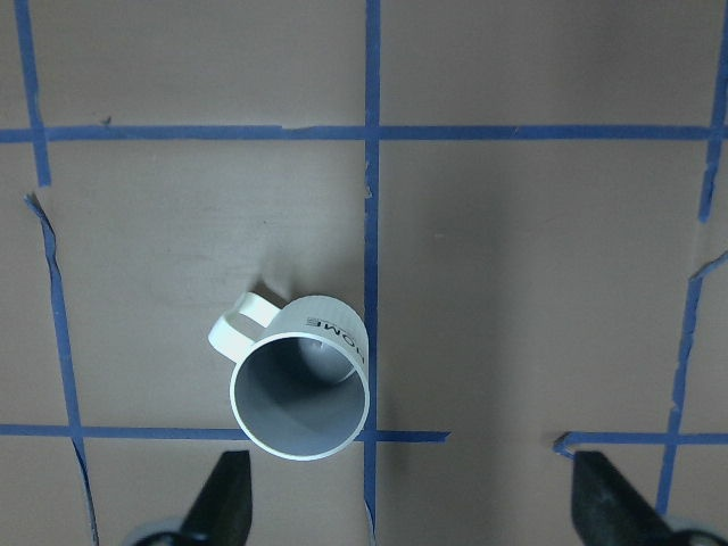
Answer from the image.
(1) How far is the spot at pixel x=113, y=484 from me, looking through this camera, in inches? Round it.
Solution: 17 in
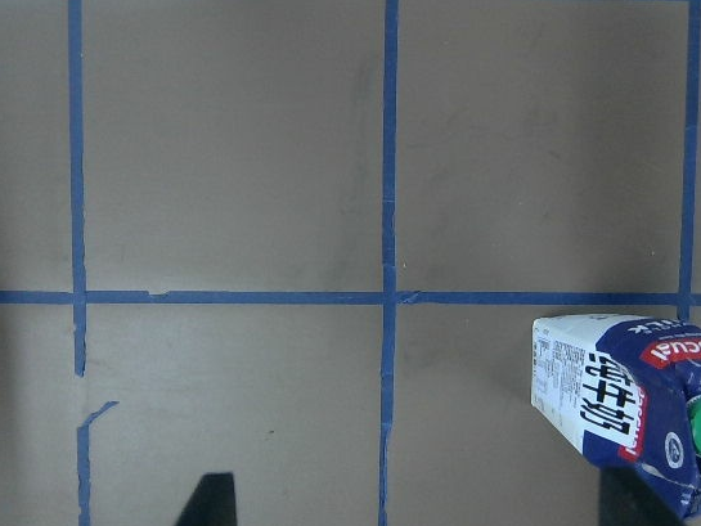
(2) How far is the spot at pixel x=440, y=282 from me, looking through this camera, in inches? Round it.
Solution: 18 in
